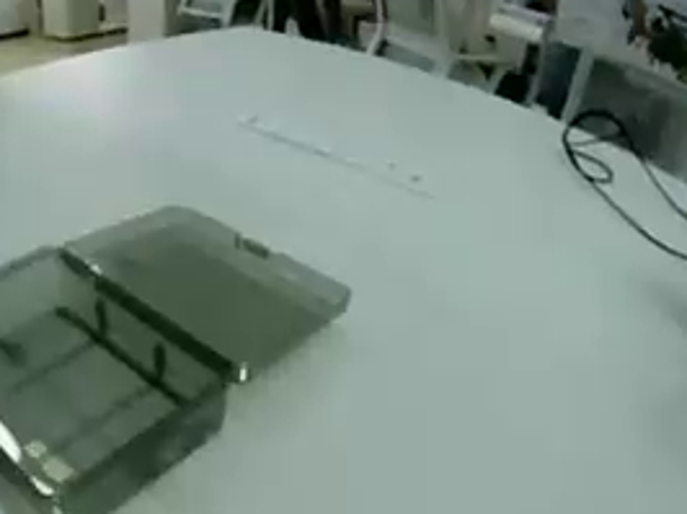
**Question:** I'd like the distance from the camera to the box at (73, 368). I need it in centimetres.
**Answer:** 29.5 cm.

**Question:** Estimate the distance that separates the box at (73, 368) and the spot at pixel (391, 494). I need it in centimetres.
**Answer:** About 20.1 cm, straight-line.

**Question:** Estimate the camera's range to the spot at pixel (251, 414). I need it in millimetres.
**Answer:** It's about 300 mm away.

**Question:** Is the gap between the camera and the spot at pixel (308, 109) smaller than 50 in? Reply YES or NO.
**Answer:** YES

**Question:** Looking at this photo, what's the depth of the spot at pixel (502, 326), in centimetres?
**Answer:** 42.0 cm or so.

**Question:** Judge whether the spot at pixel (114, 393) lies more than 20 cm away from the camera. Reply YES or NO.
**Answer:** YES

